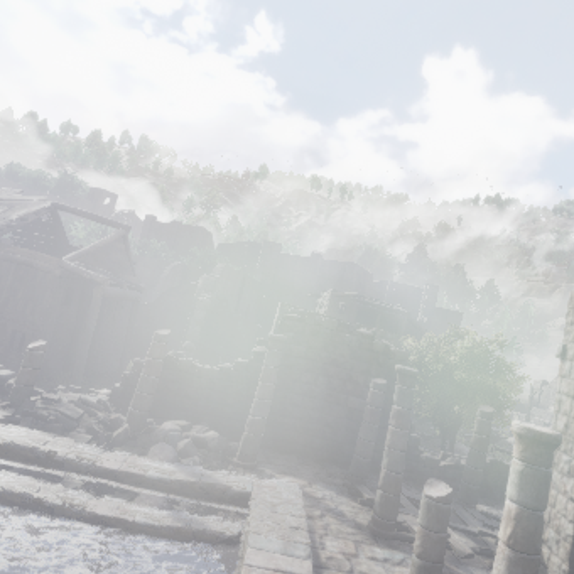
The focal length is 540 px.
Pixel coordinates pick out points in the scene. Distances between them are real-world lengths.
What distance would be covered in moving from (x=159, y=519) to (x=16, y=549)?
3211mm

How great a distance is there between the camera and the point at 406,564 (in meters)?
12.2

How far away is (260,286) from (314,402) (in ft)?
135

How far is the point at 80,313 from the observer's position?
97.4ft

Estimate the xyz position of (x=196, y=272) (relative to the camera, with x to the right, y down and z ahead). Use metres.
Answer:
(-10.07, -1.97, 64.51)

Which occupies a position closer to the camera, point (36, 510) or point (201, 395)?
point (36, 510)

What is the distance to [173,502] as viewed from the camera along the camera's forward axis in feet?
45.8

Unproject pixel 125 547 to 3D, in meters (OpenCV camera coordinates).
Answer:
(-2.91, 4.80, 11.13)

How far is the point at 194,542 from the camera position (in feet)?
39.1

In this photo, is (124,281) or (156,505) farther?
(124,281)

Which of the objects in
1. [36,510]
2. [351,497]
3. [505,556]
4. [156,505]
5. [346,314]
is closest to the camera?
[505,556]

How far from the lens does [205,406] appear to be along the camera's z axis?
19.7m

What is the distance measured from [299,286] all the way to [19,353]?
38.2 m

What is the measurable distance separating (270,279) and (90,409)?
45.8m

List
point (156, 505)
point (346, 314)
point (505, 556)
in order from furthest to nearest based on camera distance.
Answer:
point (346, 314)
point (156, 505)
point (505, 556)

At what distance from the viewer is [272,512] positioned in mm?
12626

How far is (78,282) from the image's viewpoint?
96.3 ft

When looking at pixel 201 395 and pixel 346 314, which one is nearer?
pixel 201 395

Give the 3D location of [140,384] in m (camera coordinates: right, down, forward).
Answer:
(-4.19, 2.77, 17.00)

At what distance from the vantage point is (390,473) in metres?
13.6

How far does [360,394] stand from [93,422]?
874cm

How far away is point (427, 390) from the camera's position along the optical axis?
105 ft

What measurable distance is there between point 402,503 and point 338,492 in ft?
6.16
